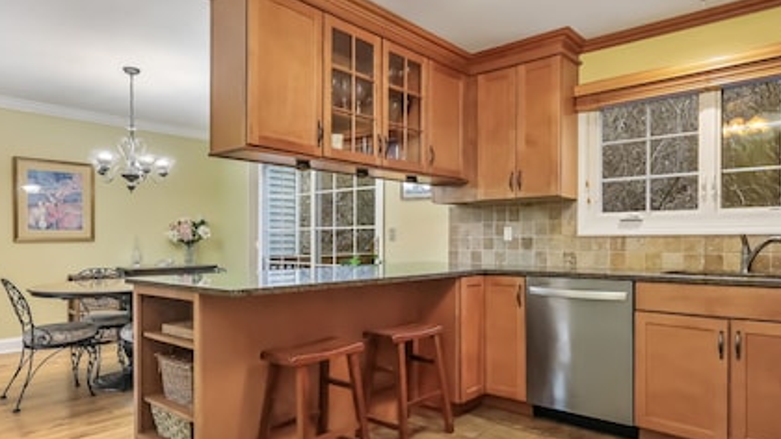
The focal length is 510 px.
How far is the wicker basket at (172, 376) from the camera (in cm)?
232.6
